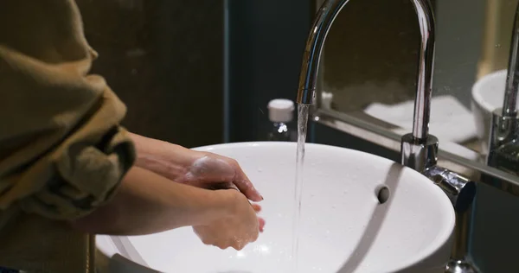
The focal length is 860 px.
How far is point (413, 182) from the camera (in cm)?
110.5
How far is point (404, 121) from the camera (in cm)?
132.9
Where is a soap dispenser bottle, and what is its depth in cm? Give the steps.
Pixel: (281, 120)
Edges: (279, 98), (282, 141)
Size in pixels = √((282 - 279)² + (141 - 98)²) = 43 px
Actual size ≈ 7.0 cm
Depth = focal length · actual size / size in pixels = 860 · 7.0 / 43 = 140.0 cm
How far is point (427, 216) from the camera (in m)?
1.06
